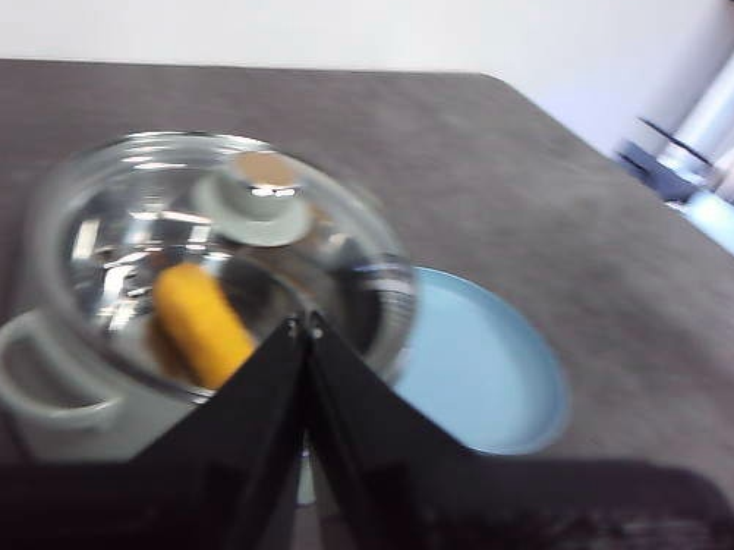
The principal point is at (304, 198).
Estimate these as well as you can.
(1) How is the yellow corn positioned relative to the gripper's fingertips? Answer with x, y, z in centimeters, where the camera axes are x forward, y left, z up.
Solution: (31.2, 6.8, -5.6)
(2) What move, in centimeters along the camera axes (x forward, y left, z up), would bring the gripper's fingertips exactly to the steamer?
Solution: (32.3, 12.7, -0.3)
